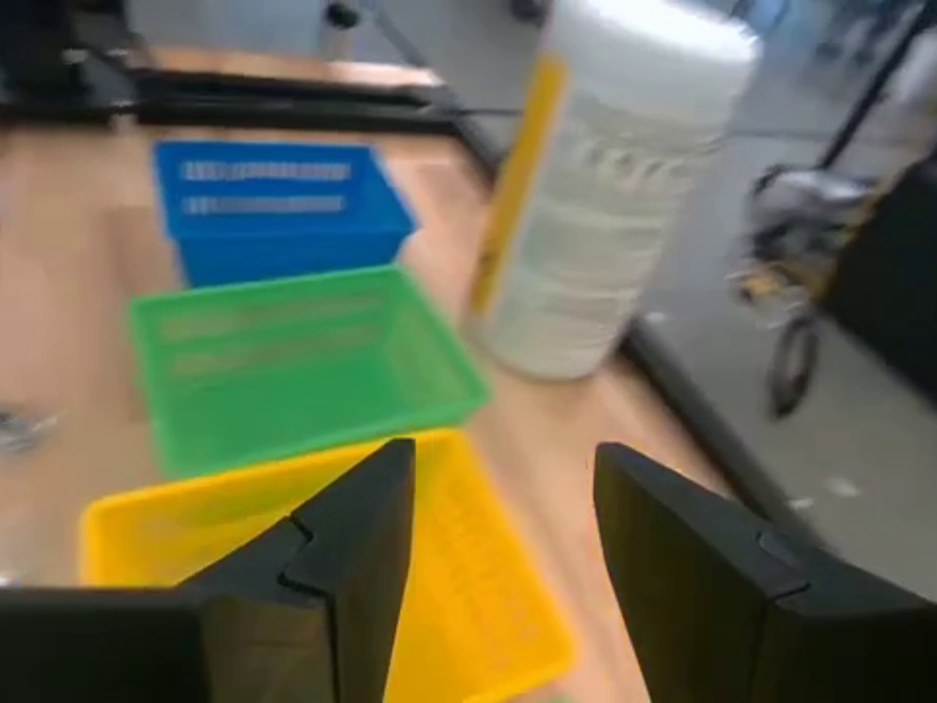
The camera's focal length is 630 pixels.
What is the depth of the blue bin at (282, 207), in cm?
43.2
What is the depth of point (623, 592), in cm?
9.2
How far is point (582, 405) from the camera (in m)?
0.407
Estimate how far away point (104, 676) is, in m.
0.034
